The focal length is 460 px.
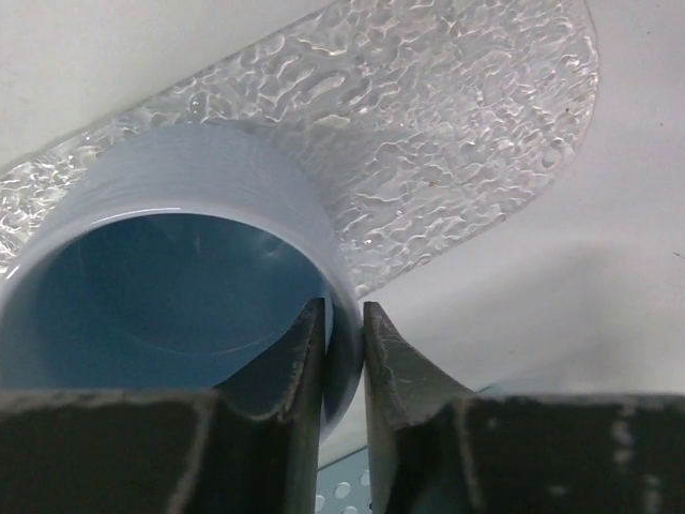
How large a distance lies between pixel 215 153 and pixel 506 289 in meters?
0.166

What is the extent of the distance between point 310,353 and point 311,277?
0.268ft

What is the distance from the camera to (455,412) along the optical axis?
0.115ft

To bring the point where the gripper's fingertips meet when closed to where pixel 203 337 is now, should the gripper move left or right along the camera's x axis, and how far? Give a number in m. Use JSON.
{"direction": "left", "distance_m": 0.054}

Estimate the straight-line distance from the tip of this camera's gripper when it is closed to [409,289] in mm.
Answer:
84

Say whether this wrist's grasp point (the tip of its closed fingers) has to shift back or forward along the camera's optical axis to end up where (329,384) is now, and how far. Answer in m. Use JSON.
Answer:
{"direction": "back", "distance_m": 0.020}

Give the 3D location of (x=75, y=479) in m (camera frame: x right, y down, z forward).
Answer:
(-0.018, 0.015, 0.031)

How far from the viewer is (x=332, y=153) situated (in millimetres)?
193

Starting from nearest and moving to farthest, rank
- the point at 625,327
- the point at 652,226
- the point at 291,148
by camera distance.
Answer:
the point at 291,148 < the point at 652,226 < the point at 625,327

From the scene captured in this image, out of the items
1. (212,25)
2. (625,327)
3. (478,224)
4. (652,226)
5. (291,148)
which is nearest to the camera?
(212,25)

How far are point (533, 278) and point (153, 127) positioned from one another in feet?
0.640

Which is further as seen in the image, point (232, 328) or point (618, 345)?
point (618, 345)

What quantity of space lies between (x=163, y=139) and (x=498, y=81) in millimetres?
138

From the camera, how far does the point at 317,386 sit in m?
0.103

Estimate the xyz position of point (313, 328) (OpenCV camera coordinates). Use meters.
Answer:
(-0.007, 0.018, 0.118)

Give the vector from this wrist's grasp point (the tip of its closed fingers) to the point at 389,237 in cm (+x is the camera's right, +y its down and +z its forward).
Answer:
(2.1, -2.8, 6.4)

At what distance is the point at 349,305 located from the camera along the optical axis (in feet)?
0.405

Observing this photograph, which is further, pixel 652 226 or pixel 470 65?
pixel 652 226

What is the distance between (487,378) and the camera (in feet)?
0.860

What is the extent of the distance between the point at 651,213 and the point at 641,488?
262 millimetres

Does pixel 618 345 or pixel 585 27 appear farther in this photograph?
pixel 618 345

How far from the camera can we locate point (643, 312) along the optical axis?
27.1 cm

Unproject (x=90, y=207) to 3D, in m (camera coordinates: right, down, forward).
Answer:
(-0.058, -0.011, 0.107)

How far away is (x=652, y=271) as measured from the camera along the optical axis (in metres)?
0.260

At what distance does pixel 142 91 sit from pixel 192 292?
0.077 m

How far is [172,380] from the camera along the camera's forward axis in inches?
6.42

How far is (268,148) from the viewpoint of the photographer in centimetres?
18.0
